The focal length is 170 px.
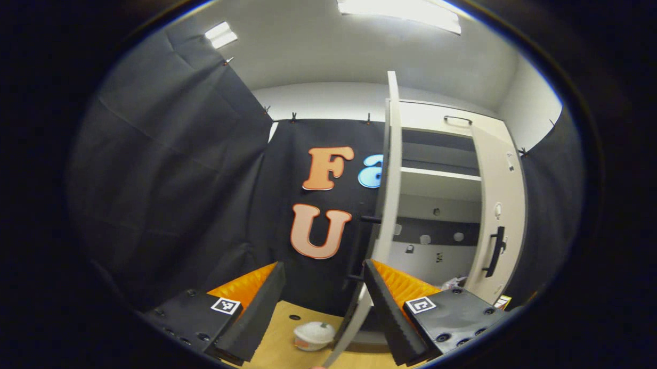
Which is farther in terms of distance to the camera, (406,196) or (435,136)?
(406,196)

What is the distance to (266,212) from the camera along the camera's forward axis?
948 millimetres

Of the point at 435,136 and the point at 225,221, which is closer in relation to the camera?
the point at 435,136

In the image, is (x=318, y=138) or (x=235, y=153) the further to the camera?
(x=318, y=138)

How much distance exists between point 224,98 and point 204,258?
886 mm

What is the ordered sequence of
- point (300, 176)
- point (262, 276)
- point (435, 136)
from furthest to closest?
1. point (300, 176)
2. point (435, 136)
3. point (262, 276)

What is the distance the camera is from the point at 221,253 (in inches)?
26.64

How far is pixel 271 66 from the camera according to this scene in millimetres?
1858

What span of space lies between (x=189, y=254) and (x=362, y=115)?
1.41m

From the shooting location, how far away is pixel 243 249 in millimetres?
814

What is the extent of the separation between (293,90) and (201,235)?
2307mm

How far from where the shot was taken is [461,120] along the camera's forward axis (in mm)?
444

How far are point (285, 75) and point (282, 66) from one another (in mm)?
204

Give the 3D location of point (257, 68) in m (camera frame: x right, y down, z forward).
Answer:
(-1.077, -2.049, 1.878)

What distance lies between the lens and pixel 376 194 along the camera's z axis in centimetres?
87.9

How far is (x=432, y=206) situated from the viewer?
0.60 metres

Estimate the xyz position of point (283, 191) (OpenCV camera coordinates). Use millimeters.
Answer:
(-278, 53, 1033)

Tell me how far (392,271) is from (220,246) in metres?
0.86

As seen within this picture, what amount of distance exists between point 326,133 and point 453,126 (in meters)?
0.84

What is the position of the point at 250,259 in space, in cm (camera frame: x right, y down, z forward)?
(-45.6, 49.7, 83.5)

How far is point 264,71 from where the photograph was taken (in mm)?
1943

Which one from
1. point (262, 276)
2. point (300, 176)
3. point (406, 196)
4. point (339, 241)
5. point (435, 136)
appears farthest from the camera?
point (300, 176)

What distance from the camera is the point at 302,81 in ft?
7.05
